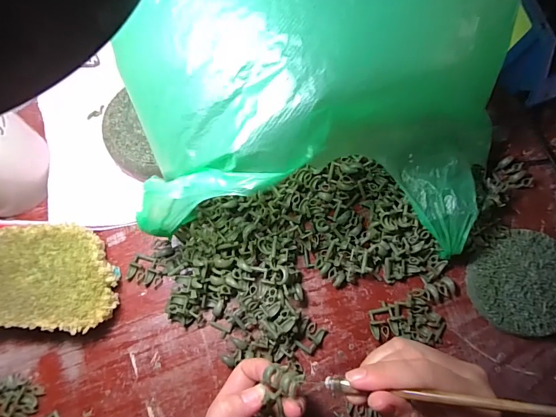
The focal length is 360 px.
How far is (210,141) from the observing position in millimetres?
231

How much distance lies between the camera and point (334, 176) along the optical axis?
381 millimetres

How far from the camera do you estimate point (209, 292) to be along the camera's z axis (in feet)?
1.125

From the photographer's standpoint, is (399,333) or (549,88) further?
(549,88)

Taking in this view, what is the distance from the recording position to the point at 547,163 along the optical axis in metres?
0.415

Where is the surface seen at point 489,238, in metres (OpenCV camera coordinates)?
(0.216, 0.031, 0.373)

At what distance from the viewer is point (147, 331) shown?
13.64 inches

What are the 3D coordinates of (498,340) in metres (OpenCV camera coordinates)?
(0.224, 0.134, 0.363)

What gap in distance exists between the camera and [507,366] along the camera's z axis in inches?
14.10

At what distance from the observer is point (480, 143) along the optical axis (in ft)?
1.207

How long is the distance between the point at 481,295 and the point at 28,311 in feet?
1.385

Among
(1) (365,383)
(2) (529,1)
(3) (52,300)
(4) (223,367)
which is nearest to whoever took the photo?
(1) (365,383)

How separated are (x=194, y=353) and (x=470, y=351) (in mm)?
274

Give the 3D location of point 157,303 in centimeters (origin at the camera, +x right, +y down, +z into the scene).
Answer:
(-12.0, 9.5, 35.4)

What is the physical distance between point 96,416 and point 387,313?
29.5 cm

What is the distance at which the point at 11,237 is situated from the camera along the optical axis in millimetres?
321

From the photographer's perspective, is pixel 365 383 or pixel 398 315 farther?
pixel 398 315

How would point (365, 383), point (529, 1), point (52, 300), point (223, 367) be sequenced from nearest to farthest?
1. point (365, 383)
2. point (52, 300)
3. point (223, 367)
4. point (529, 1)

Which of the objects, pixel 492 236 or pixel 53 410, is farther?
pixel 492 236

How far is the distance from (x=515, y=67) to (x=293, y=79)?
12.74 inches

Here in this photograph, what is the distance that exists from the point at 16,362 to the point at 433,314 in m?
0.409

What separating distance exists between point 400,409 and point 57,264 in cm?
30.0

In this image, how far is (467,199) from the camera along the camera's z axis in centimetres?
32.8
